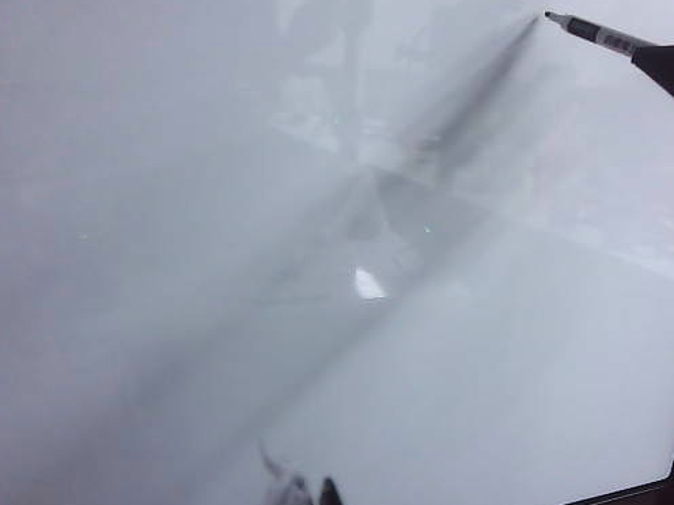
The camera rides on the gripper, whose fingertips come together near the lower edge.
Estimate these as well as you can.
Query: left or right for the whiteboard @ x=242, y=220
[1] right [2] left
Result: [2] left
Query: Give me the range from the camera to the whiteboard @ x=242, y=220.
[1] 46.0 cm [2] 100.0 cm
Result: [1] 46.0 cm
